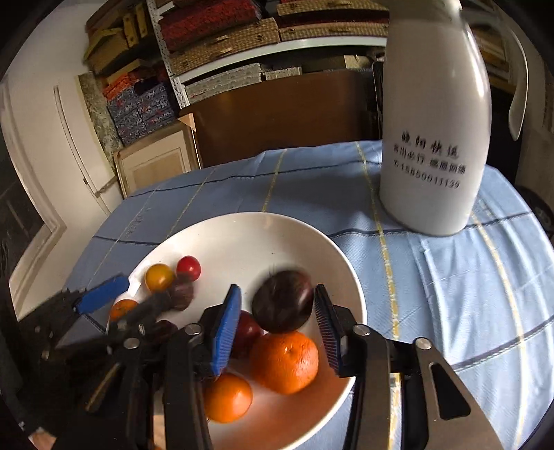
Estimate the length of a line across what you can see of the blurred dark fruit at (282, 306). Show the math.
True span ≈ 3.8 cm
Endpoints: (278, 270), (285, 333)
Span in the image = √((285 - 278)² + (333 - 270)²) = 63 px
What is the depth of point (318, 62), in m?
0.739
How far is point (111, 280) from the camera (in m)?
0.146
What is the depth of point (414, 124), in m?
0.151
